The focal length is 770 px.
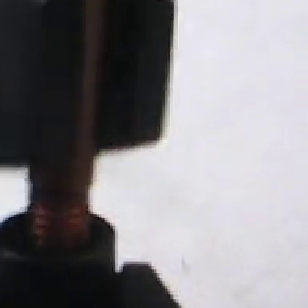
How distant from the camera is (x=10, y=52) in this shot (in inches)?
4.20

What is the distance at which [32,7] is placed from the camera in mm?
103

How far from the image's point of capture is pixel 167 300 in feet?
0.373

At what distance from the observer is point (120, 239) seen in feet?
1.669

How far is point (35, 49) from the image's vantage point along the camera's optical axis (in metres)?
0.104

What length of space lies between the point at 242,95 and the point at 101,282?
474 millimetres

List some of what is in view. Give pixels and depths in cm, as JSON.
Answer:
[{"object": "black sleeve", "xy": [54, 265], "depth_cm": 10.3}]

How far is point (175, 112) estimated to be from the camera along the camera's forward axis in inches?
23.24

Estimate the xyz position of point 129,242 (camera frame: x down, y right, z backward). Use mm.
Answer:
(57, -16, -504)

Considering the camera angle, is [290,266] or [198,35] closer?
[290,266]

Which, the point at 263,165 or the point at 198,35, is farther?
the point at 198,35

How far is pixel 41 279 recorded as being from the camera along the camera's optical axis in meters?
0.103

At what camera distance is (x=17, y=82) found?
0.351ft

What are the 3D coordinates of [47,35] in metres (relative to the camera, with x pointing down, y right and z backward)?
(-0.016, -0.014, -0.103)

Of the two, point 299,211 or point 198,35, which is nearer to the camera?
point 299,211

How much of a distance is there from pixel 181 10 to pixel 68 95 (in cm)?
61.7

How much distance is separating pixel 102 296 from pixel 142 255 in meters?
0.385

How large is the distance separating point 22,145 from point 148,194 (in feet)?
1.392
